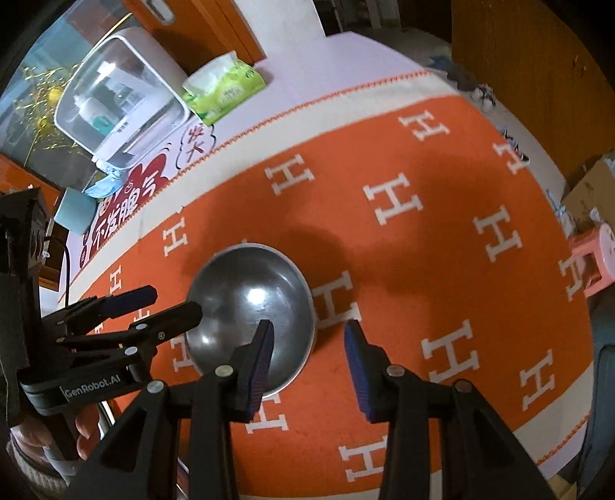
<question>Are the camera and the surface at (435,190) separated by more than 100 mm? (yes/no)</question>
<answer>Yes.</answer>
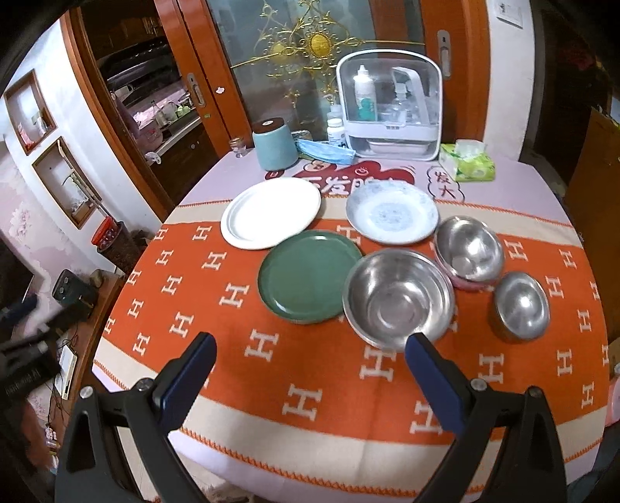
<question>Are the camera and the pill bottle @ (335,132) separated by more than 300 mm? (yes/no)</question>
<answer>Yes.</answer>
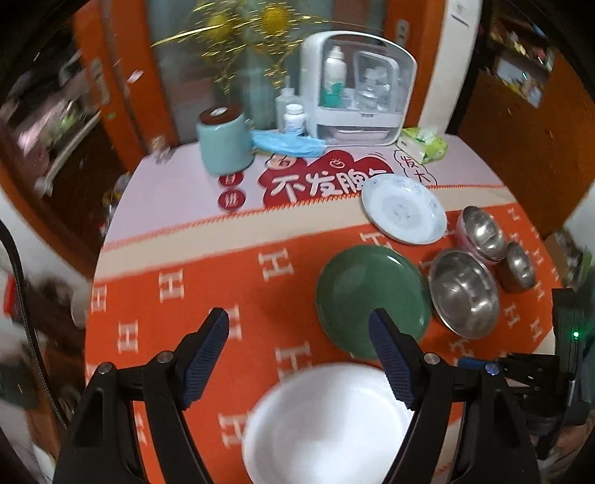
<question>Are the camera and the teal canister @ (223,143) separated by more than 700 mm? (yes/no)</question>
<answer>No.</answer>
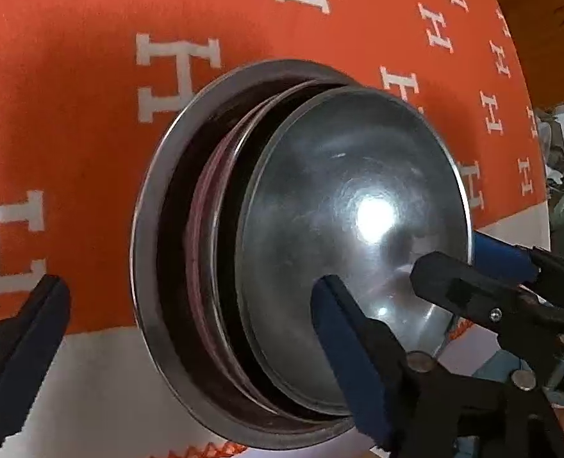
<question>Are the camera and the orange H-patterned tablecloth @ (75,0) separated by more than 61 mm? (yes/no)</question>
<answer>Yes.</answer>
